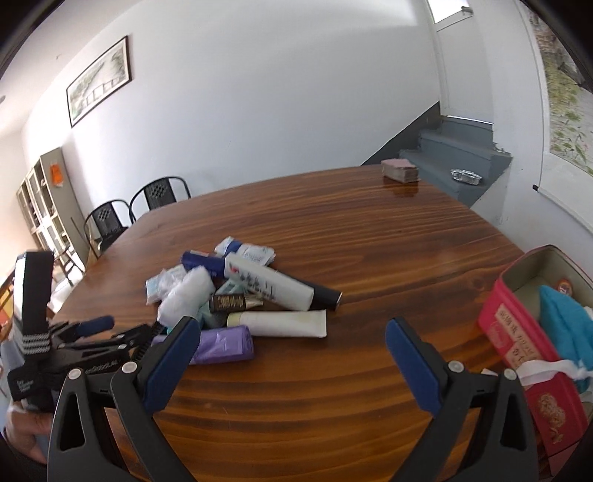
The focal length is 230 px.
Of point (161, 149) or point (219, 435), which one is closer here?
point (219, 435)

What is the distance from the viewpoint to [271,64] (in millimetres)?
1335

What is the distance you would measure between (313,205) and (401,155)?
163.6cm

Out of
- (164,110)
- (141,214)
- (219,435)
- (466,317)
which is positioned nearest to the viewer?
(219,435)

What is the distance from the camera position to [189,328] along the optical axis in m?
0.095

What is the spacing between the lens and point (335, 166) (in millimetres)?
1806

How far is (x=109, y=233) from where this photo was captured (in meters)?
1.762

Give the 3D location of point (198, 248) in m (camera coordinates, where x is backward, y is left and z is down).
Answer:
(-0.418, 0.181, -0.010)

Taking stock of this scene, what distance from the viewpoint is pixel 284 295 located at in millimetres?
231

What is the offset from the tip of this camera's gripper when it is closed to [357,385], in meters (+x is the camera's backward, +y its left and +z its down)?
(-0.034, -0.054, 0.074)

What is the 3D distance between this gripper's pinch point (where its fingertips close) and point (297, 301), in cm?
9.8

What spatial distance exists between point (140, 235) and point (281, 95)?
1556mm

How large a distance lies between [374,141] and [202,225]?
1698 millimetres

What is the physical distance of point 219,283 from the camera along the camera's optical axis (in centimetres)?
30.2

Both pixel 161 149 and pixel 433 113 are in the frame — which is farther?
pixel 161 149

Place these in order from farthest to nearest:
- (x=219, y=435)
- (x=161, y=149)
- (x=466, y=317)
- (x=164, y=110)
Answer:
1. (x=161, y=149)
2. (x=164, y=110)
3. (x=466, y=317)
4. (x=219, y=435)

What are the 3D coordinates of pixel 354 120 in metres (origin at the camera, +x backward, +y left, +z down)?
(-1.578, -0.506, -1.074)

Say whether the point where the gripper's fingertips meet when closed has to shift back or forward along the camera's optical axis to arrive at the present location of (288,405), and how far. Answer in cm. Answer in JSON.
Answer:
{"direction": "forward", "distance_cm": 3.0}

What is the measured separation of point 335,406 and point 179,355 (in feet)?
0.441

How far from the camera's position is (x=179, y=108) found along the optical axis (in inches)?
59.86

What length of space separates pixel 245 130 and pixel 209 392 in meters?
1.898

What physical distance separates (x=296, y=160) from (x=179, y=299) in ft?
5.866

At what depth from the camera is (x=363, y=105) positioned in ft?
4.898

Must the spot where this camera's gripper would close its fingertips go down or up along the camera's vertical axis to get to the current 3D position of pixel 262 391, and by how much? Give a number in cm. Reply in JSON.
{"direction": "down", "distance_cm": 8.4}

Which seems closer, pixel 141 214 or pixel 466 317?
pixel 466 317

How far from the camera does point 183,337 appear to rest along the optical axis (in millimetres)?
88

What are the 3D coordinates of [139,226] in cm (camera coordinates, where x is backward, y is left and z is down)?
(-64.4, 51.7, -9.1)
